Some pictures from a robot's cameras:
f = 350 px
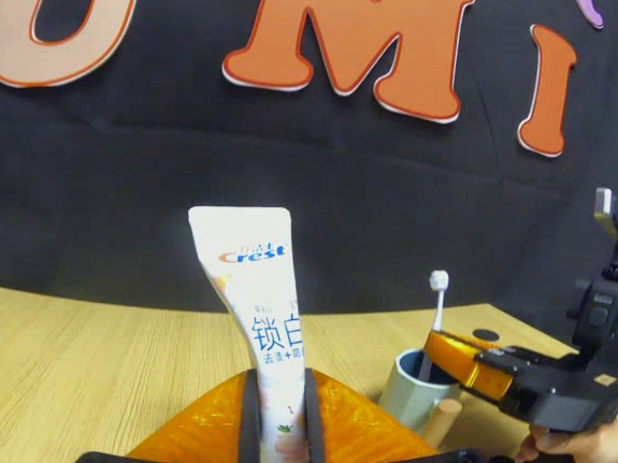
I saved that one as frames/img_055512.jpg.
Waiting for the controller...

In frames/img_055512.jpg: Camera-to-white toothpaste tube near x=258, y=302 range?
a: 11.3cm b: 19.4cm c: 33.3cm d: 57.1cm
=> a
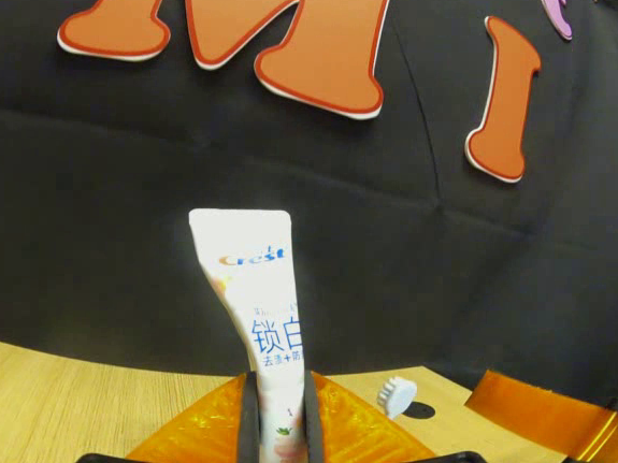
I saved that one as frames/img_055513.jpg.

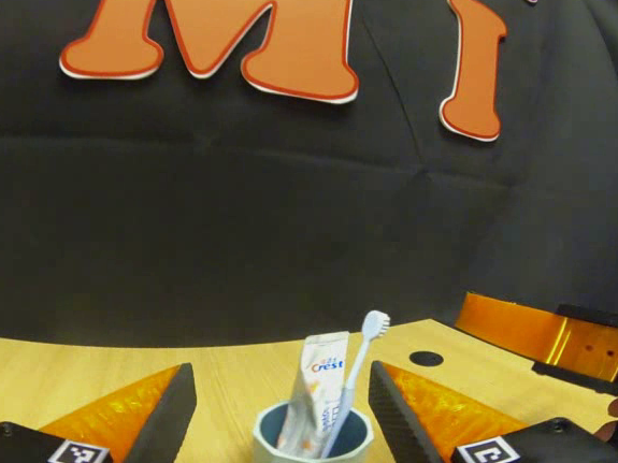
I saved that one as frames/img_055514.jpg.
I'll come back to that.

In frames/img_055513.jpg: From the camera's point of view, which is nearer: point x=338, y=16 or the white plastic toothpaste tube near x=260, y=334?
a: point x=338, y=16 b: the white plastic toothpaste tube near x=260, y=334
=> b
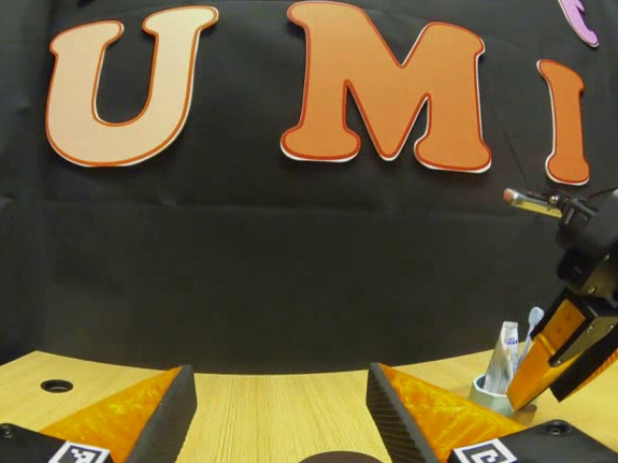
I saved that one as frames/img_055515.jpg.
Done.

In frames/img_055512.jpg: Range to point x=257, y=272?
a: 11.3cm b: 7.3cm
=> a
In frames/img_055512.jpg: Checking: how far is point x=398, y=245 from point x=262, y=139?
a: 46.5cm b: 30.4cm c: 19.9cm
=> b
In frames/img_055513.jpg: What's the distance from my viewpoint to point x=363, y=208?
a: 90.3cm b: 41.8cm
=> b
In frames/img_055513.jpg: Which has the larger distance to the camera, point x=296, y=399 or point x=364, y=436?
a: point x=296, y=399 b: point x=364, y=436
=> a
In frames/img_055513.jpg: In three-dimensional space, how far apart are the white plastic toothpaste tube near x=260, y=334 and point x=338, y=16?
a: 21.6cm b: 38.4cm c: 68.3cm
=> b
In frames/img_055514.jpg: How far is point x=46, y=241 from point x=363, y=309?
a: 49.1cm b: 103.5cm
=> a
